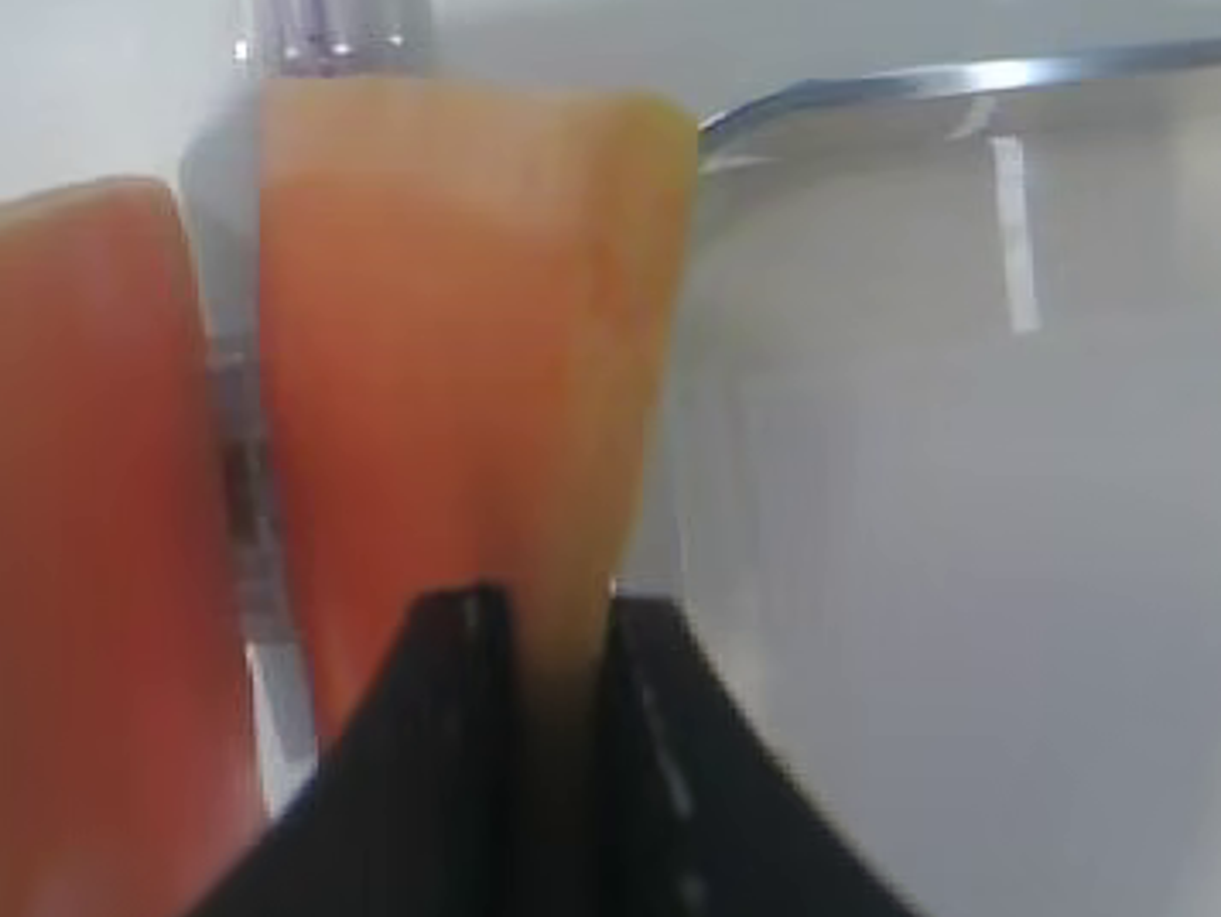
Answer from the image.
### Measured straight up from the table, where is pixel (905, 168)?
0.0 cm

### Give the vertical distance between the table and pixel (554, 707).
9.6 cm

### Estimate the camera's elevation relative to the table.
19.6 cm

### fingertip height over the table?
8.3 cm

